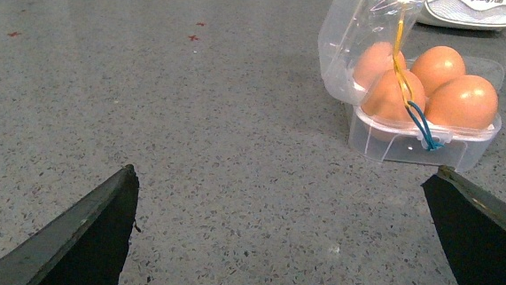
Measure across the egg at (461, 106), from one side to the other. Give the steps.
True size ~ 3.6 cm
Edge pixels: (459, 127), (464, 76)
Apparent size = sqrt((464 - 459)**2 + (127 - 76)**2) = 51 px
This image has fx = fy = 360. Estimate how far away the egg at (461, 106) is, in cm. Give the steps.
Distance = focal length * true size / apparent size = 360 * 3.6 / 51 = 25.4 cm
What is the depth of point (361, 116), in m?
0.250
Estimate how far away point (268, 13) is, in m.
0.525
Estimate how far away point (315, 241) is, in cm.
19.9
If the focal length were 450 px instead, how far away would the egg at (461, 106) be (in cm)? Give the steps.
Distance = focal length * true size / apparent size = 450 * 3.6 / 51 = 31.8 cm
